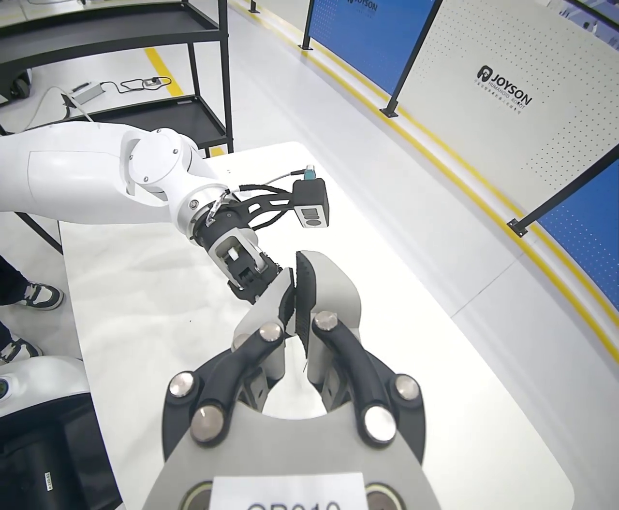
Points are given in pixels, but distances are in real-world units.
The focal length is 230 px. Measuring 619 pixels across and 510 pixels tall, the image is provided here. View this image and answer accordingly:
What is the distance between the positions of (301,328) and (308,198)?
0.16 m

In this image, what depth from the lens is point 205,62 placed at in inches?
86.19

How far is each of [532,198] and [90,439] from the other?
99.45 inches

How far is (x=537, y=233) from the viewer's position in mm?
1651

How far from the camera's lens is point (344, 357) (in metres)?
0.07

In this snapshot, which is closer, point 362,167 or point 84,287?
point 84,287

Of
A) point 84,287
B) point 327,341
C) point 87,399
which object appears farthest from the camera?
point 87,399

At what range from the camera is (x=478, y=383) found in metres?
0.40

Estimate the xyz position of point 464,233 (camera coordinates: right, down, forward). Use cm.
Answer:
(108.3, -15.2, 153.8)

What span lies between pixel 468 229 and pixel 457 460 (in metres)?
1.60

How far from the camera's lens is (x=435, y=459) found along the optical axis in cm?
32.9

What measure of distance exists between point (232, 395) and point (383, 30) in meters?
2.82

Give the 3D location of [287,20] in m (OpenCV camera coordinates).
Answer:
(-0.218, -3.045, 2.760)

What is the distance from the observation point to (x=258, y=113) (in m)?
1.87

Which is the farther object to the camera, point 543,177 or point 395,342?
point 543,177

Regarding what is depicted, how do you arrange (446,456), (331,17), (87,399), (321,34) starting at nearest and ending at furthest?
(446,456), (87,399), (331,17), (321,34)

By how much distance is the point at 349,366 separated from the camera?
7.1cm

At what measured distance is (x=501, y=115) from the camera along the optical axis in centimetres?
153.9

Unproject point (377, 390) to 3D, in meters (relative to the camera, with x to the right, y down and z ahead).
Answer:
(0.020, 0.037, 0.064)

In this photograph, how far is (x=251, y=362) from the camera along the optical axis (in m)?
0.07

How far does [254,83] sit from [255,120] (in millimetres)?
634

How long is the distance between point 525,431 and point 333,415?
0.54m

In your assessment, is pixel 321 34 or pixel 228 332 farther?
pixel 321 34
